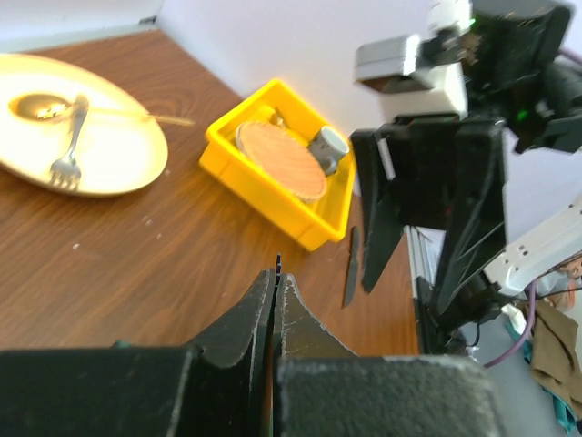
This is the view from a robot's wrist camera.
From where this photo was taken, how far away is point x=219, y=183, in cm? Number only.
52.0

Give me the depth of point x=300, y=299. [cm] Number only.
11.0

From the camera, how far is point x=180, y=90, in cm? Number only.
61.1

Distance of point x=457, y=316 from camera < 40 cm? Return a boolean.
false

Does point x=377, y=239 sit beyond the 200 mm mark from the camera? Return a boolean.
true

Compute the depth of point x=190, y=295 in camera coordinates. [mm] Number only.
372

